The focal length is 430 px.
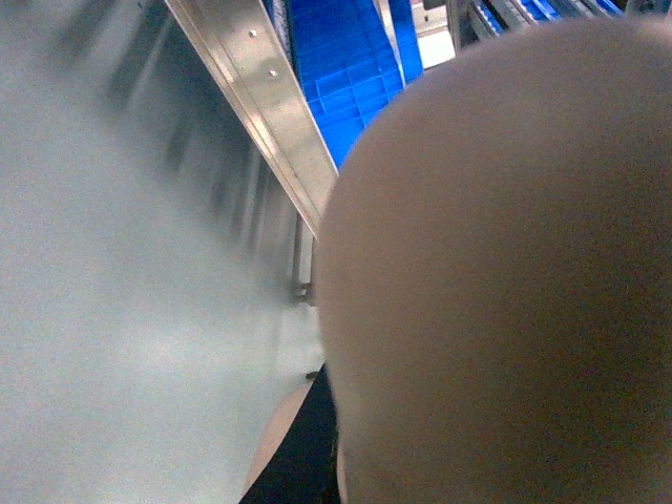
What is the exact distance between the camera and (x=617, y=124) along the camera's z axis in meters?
0.054

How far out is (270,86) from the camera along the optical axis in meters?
0.579

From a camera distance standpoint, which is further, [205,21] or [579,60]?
[205,21]

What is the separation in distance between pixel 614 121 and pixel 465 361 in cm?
3.7

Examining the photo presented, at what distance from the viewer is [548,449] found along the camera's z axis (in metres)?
0.057

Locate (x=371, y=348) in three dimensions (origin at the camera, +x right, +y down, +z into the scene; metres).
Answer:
(0.004, 0.014, 0.067)

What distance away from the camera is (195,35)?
20.32 inches

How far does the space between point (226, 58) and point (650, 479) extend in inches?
23.36

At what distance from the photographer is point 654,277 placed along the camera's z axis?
5.3 centimetres

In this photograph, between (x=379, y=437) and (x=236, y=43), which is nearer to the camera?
(x=379, y=437)

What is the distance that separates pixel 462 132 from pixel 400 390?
39mm

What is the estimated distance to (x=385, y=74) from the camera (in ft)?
2.215

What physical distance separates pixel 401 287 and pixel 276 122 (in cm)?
61.1

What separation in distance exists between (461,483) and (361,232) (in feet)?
0.132

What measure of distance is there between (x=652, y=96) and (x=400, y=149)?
0.109ft

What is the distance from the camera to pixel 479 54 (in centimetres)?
6.5

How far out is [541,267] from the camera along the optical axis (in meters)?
0.056

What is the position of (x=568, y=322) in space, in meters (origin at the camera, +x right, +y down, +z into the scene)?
(0.029, 0.008, 0.055)

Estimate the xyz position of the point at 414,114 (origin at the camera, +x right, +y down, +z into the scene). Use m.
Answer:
(0.011, -0.023, 0.066)

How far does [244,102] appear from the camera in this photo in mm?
597
